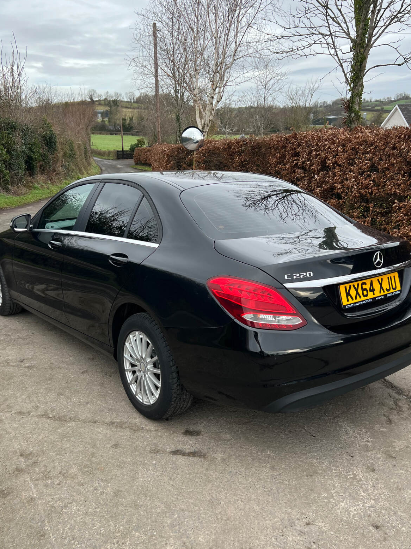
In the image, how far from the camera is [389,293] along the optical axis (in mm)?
2751

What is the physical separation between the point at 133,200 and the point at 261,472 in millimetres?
1957

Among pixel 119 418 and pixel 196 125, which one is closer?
pixel 119 418

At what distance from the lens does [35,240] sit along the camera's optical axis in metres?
4.31

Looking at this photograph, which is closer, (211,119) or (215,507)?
(215,507)

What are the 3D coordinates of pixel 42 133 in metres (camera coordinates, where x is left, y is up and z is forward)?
(7.02, 6.03, 20.79)

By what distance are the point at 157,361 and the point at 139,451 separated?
0.53 m

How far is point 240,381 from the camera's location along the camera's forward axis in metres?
2.47

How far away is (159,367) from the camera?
285 centimetres

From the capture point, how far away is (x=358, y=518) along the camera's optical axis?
7.28 ft

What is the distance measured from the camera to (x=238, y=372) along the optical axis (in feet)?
8.05

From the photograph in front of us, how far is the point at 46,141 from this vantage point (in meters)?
21.2

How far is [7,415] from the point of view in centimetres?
316

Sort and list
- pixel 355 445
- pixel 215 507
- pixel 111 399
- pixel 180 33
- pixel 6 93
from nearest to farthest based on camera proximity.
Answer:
pixel 215 507, pixel 355 445, pixel 111 399, pixel 6 93, pixel 180 33

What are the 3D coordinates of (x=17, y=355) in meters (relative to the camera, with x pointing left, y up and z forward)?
(1.62, -0.70, 4.14)

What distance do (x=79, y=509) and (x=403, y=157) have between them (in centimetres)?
604

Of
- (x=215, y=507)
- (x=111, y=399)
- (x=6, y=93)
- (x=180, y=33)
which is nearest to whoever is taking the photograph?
(x=215, y=507)

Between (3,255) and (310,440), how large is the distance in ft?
11.7

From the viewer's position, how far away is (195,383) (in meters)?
2.68

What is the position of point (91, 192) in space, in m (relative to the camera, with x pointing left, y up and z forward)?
(0.91, 0.65, 3.87)

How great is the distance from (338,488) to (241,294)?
3.59 ft

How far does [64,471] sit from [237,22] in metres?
26.6
